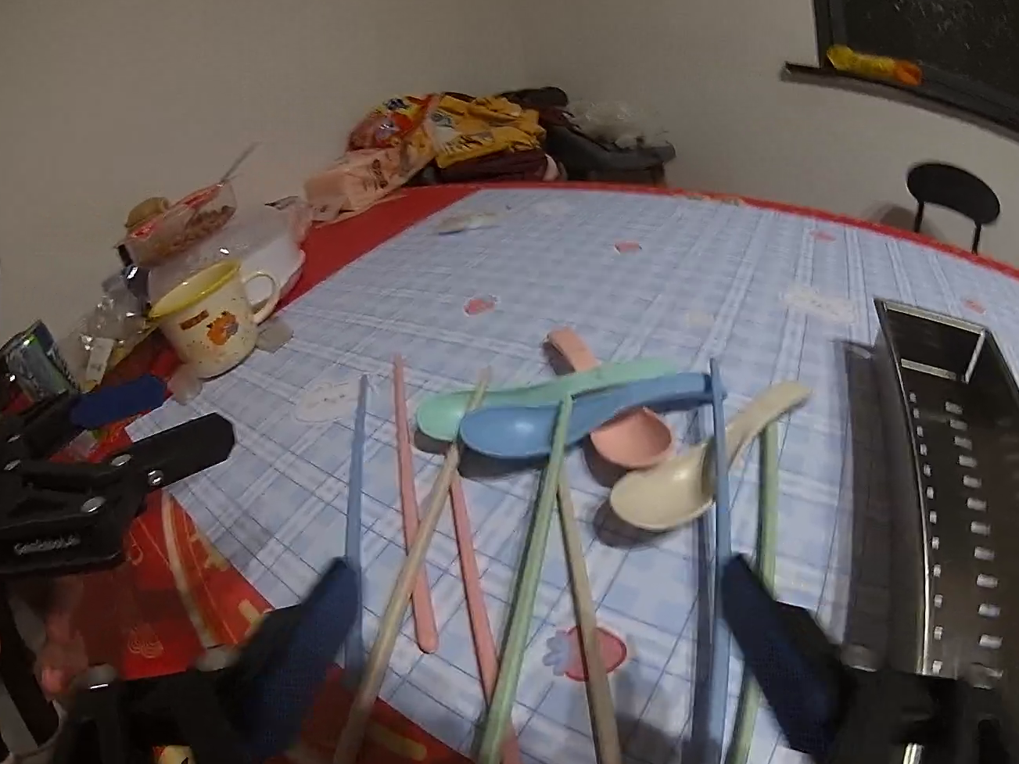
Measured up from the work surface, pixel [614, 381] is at 0.8 in.
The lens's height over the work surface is 7.0 in.
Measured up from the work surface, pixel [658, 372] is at 0.8 in.
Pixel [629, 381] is 0.8 in above the work surface.
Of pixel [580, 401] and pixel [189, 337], pixel [580, 401] is lower.
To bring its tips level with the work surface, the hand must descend 2.6 in.
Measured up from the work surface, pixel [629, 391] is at 0.8 in.
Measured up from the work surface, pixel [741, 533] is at 0.0 in.
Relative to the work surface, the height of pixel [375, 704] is 0.0 in.
